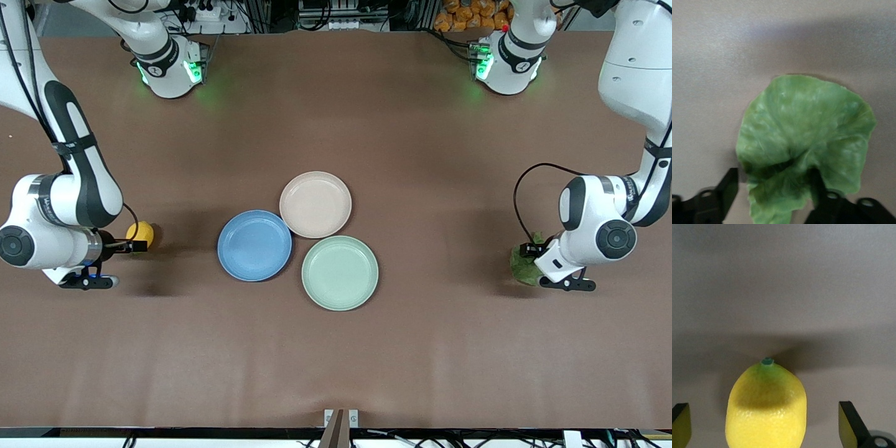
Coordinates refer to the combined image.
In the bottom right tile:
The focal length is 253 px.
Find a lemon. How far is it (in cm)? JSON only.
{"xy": [766, 421], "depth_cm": 16.0}
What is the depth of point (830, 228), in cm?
16.4
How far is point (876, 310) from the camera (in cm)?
18.6
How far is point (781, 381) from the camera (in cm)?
17.5
